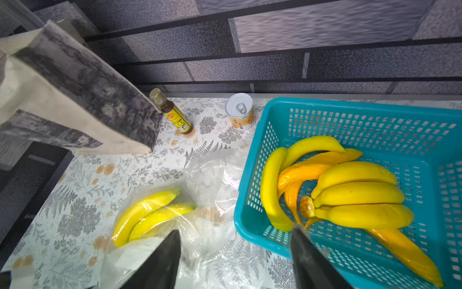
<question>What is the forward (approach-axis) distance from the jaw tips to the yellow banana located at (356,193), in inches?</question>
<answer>5.2 inches.</answer>
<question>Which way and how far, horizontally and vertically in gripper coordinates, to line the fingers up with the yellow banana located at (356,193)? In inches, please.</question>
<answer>Right 7.4 inches and down 3.3 inches.</answer>
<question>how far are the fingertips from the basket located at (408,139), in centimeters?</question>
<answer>39.0 centimeters.</answer>
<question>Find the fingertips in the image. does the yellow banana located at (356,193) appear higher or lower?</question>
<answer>Higher.</answer>
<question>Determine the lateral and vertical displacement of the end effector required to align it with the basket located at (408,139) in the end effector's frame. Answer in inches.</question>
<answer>Right 12.8 inches and down 1.4 inches.</answer>
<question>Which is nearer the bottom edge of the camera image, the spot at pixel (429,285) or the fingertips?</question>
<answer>The spot at pixel (429,285).</answer>
